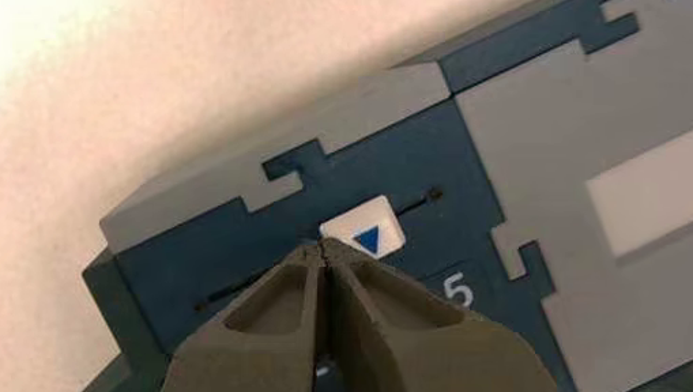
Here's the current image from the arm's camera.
Query: If I drew a straight line from the top slider at (368, 226) to the point at (542, 253), how long would it be?
Result: 5.0 cm
Query: Please estimate how far the point at (459, 6) lies from the point at (123, 2).
Result: 13.6 cm
Query: How far is the point at (479, 68) from the point at (154, 248)?
Result: 9.8 cm
Query: closest to cam between the top slider at (368, 226) and the point at (123, 2)?
Result: The top slider at (368, 226)
Query: What depth would a depth sensor at the camera report for the point at (23, 76)?
Result: 22.1 cm
